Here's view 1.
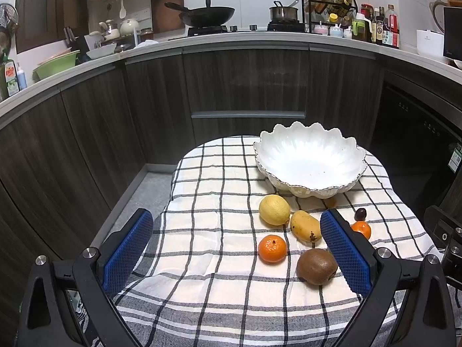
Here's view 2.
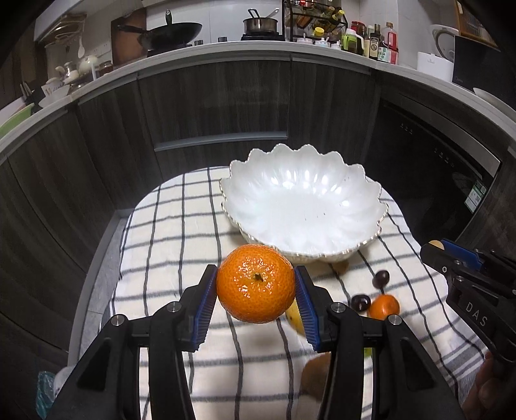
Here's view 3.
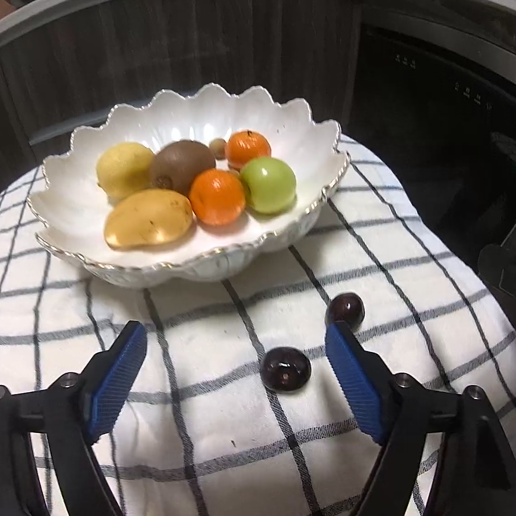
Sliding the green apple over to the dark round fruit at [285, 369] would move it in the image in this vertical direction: down.
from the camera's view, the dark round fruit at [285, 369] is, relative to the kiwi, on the right.
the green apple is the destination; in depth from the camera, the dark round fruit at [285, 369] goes farther
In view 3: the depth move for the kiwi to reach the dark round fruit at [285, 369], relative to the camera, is closer
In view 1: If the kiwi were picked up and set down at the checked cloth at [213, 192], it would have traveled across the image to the left.
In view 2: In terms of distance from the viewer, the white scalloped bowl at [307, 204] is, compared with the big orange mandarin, farther.
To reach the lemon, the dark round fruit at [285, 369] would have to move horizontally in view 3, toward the left.
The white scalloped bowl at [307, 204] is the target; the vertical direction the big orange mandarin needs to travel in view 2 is up.
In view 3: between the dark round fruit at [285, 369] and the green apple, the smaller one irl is the dark round fruit.
